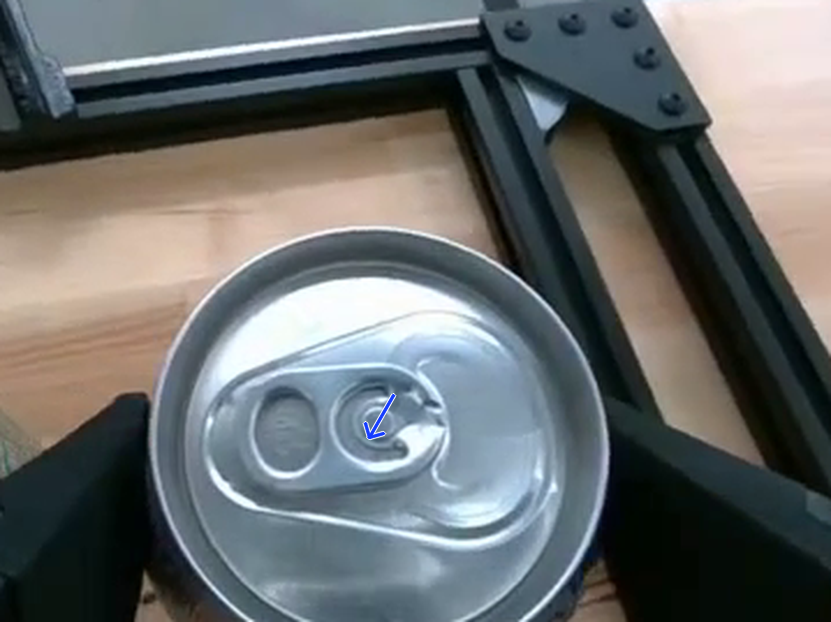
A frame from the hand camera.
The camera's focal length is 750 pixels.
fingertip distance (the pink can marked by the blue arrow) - 2.0 cm.
